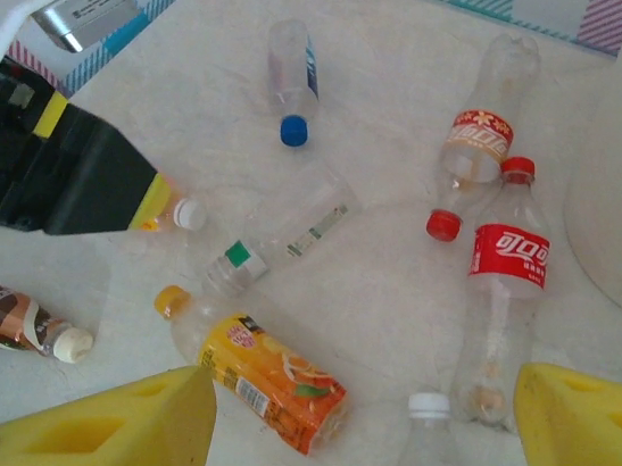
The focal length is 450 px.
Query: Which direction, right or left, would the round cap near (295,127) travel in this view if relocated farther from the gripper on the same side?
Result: left
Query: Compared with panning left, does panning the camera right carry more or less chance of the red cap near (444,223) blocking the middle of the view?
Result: more
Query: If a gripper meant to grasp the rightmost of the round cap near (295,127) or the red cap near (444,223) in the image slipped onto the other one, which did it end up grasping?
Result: the round cap
